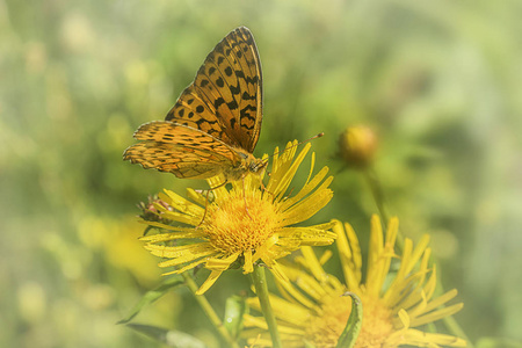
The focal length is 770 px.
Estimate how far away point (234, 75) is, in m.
0.152
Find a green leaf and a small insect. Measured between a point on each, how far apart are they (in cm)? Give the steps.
Green leaf: pixel (153, 296), depth ≈ 13.7 cm
Small insect: pixel (210, 118), depth ≈ 15.5 cm
Difference in the image plane ≈ 3.4 cm
Depth difference = 15.5 − 13.7 = 1.8 cm
Straight-line distance = √(difference in the image plane² + depth difference²) = √(3.4² + 1.8²) = 3.8 cm
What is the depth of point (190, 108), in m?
0.154
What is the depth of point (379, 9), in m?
0.215
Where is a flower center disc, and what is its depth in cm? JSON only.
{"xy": [240, 224], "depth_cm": 13.9}
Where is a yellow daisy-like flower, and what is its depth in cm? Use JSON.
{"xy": [241, 220], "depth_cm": 14.1}
